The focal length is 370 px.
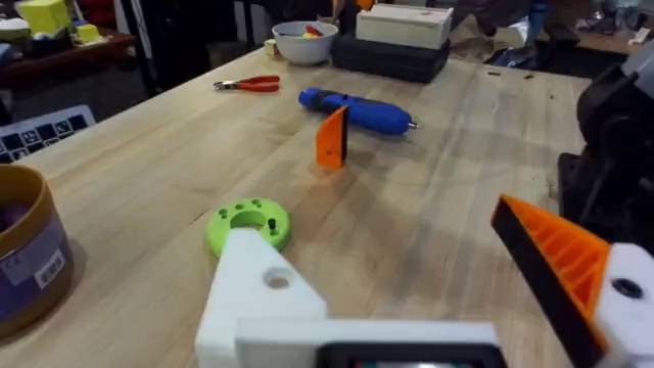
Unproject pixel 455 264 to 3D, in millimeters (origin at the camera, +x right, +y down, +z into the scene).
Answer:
(134, 78, 380)

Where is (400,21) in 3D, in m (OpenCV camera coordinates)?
(0.156, -0.340, 0.764)

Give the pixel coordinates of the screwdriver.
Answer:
(356, 108)

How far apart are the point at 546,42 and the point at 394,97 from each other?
1.18 meters

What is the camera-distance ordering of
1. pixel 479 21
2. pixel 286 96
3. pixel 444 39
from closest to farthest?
pixel 286 96
pixel 444 39
pixel 479 21

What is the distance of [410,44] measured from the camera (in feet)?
2.57

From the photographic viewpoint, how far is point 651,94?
335mm

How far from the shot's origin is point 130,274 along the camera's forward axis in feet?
1.21

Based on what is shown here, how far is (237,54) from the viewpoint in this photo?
2473mm

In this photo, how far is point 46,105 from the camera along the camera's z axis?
291.7 centimetres

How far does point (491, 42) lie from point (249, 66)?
101.4cm

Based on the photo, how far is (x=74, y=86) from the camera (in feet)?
10.68

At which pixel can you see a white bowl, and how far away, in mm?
(305, 41), 807 mm

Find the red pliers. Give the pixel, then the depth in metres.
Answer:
[248, 84], 0.754 metres

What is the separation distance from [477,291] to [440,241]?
69 mm

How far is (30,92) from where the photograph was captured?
3.14 m

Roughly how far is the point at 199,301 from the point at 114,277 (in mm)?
95

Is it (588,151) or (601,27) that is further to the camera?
(601,27)

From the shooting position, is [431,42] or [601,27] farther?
[601,27]

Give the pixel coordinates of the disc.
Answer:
(248, 224)

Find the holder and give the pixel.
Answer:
(222, 227)

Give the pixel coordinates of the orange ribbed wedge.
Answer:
(557, 260)

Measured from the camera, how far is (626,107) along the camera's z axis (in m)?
0.35
